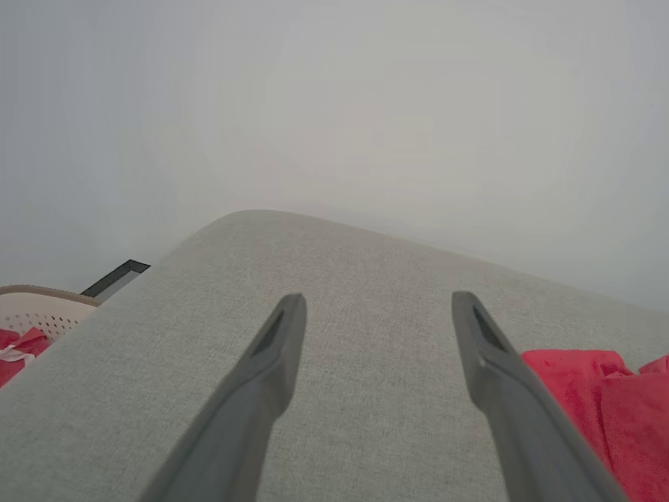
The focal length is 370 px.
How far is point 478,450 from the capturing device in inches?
9.85

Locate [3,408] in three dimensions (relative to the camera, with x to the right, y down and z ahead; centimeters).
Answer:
(-21.5, 10.3, 26.1)

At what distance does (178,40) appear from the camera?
22.80 inches

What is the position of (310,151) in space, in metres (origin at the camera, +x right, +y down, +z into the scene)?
(-0.040, -0.163, 0.617)

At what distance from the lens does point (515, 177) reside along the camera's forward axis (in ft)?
1.788

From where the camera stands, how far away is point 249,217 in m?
0.501

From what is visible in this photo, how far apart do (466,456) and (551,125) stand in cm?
46.2

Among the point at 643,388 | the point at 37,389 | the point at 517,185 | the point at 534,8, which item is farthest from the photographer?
the point at 517,185

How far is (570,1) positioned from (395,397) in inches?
19.89

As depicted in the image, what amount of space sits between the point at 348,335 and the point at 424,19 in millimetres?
418

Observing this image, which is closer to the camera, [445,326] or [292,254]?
[445,326]

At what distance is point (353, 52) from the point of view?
51.6cm

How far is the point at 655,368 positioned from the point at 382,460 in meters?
0.211

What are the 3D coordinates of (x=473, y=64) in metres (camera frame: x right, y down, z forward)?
(0.189, -0.256, 0.479)

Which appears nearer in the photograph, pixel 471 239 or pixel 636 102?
pixel 636 102

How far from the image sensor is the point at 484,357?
7.9 centimetres

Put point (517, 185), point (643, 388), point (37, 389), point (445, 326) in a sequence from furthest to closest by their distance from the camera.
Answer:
point (517, 185) > point (445, 326) > point (37, 389) > point (643, 388)

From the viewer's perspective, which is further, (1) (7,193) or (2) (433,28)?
(1) (7,193)

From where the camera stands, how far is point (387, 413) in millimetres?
270

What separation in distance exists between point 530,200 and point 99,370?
578mm

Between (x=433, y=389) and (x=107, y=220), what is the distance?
77.0 centimetres

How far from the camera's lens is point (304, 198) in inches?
26.32

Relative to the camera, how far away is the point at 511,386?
71mm
